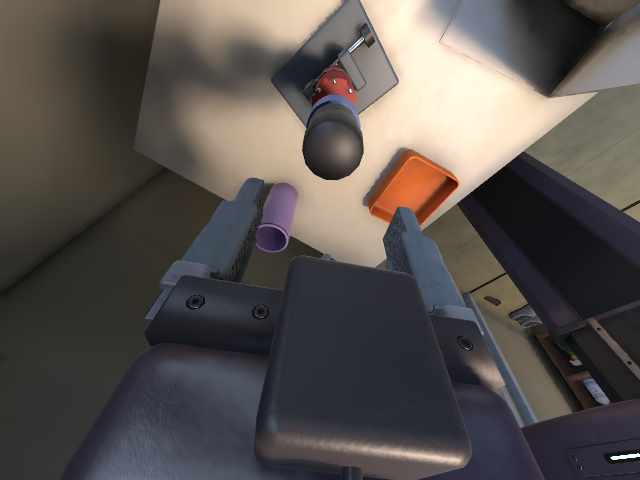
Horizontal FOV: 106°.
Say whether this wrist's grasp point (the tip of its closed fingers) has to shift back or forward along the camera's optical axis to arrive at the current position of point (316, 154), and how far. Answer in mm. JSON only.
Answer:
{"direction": "back", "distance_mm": 23}

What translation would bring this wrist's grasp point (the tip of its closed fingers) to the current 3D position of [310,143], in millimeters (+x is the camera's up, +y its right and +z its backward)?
(34, -10, 24)

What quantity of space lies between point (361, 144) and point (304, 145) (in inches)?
1.24

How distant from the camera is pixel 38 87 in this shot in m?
0.311

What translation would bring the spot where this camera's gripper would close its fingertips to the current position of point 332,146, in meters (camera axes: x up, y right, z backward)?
(0.032, 0.002, 0.026)

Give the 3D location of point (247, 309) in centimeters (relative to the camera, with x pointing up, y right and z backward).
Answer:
(-1.9, -2.0, -6.7)

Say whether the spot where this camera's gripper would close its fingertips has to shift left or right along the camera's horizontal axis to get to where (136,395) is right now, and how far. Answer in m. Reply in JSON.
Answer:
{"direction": "left", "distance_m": 0.042}

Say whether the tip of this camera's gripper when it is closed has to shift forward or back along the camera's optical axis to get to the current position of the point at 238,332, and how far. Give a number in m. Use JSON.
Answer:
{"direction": "back", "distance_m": 0.095}

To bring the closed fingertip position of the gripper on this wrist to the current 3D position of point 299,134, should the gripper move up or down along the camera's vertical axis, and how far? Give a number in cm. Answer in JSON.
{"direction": "up", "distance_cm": 16.3}

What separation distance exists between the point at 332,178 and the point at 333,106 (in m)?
0.047

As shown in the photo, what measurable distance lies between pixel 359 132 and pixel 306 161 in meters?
0.033

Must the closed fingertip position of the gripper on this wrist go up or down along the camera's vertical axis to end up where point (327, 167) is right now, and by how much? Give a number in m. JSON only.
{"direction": "up", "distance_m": 0.023}

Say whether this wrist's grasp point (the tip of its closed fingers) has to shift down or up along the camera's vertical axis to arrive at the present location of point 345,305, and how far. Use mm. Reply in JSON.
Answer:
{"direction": "down", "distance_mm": 31}

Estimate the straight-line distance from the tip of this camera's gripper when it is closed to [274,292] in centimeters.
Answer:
9.3

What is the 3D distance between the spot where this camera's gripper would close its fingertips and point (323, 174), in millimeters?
25

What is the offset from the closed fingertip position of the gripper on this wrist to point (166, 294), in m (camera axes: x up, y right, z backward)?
(-0.036, -0.054, 0.080)

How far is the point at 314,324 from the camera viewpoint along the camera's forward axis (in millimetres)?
44

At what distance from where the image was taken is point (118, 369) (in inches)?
18.49

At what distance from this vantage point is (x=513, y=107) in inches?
14.83

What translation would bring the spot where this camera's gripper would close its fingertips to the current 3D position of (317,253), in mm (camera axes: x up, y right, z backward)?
(-79, -16, -921)
